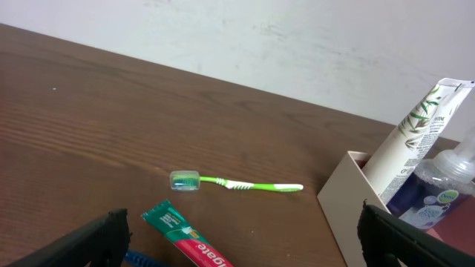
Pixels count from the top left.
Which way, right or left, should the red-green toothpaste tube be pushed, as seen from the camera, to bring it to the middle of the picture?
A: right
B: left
A
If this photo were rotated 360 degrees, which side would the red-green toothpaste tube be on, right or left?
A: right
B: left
B
